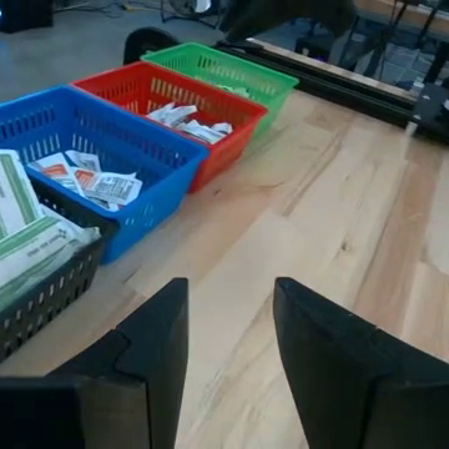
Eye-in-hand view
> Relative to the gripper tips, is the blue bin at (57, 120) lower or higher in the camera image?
higher
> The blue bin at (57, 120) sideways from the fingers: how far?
left: 13 cm
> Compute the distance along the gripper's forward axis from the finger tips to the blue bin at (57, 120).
27 cm
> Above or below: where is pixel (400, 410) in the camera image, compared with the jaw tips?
below
